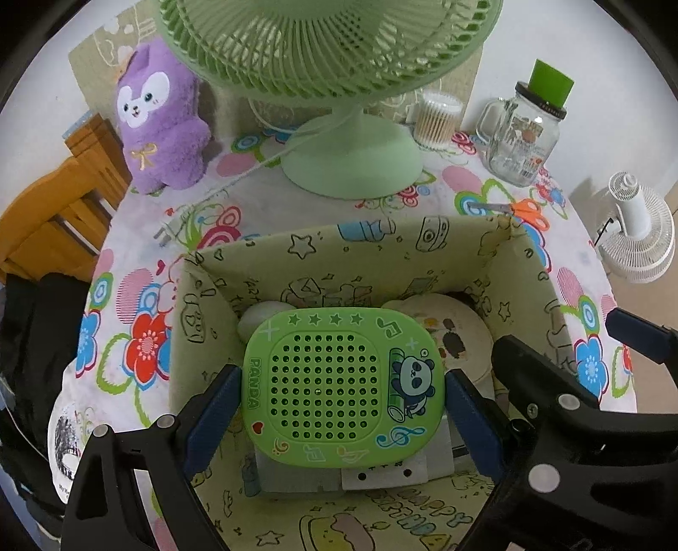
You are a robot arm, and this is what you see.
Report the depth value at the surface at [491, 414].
About 7.2 cm
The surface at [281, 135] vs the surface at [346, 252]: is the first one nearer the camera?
No
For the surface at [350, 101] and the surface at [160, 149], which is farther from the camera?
The surface at [160, 149]
